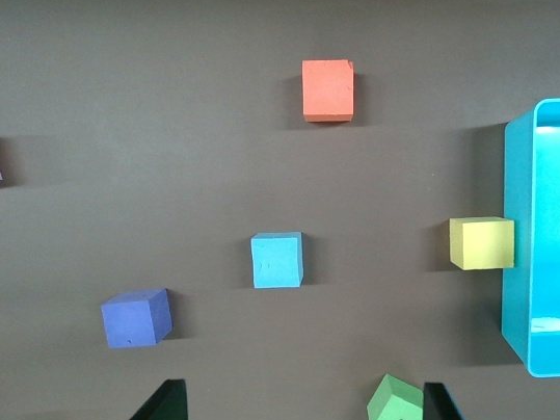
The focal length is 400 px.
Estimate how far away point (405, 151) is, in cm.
53.3
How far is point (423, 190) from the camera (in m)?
0.542
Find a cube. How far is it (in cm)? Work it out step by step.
Pixel: (481, 240)
Edges: (450, 243), (513, 243)
Apparent span = 513 - 450 = 63 px
True span ≈ 7.7 cm
Depth = focal length * true span / apparent span = 400 * 7.7 / 63 = 48.9 cm
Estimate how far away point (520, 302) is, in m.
0.488
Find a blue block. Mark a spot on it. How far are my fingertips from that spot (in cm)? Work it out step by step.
Where the fingertips would meet: pixel (308, 391), depth ≈ 16.4 cm
Blue block: pixel (137, 316), depth ≈ 50.7 cm
Forward = object depth - fingertip depth = 50.7 - 16.4 = 34.3 cm
Right of the fingertips ≈ -23.9 cm
Down from the fingertips ≈ 3.1 cm
Total distance = sqrt(forward^2 + right^2 + down^2) = sqrt(34.3^2 + (-23.9)^2 + 3.1^2) = 41.9 cm
